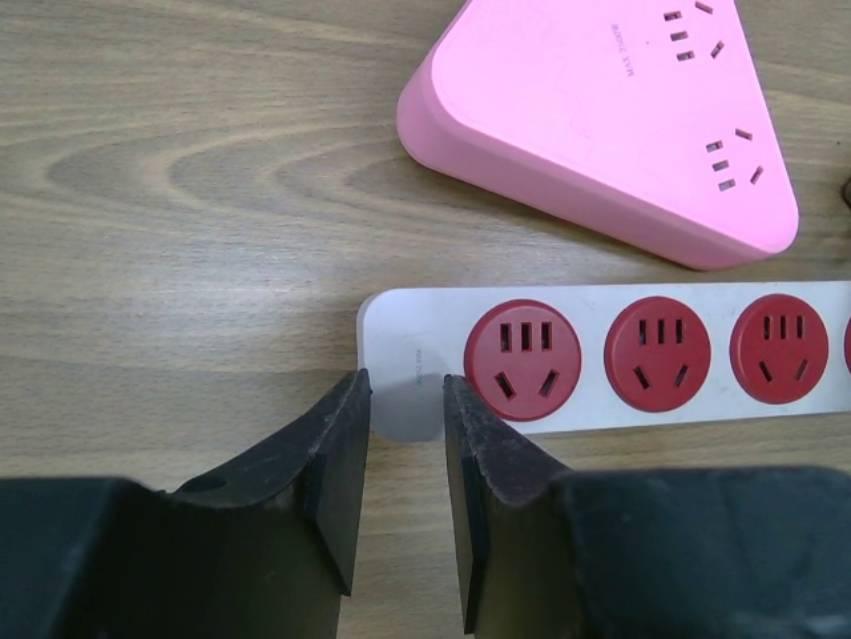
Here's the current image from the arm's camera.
Question: Knock the pink triangular power strip seen at [599, 120] into the white power strip seen at [745, 400]: which way does the white power strip seen at [745, 400] go on camera, left or right?
Answer: Right.

Question: If the camera were level and pointing due south, would the white power strip seen at [745, 400] be toward the east or west?
Answer: West.

